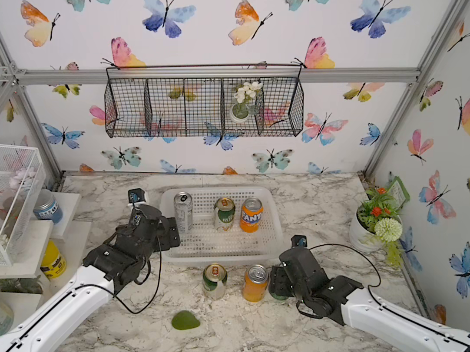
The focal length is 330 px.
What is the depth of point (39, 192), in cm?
80.6
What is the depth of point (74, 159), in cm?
122.5
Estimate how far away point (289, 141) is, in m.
1.146
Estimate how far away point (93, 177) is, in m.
1.231
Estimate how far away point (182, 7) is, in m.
0.842
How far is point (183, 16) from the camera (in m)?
0.857
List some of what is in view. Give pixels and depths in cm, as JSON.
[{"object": "orange juice can", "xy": [256, 280], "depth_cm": 84.4}, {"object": "silver tall drink can", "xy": [183, 201], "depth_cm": 95.9}, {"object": "white stepped shelf", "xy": [47, 250], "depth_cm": 77.4}, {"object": "blue cup", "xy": [46, 206], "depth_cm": 83.4}, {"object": "potted artificial plant", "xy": [377, 222], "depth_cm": 91.0}, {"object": "green leaf piece", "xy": [183, 320], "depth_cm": 87.0}]
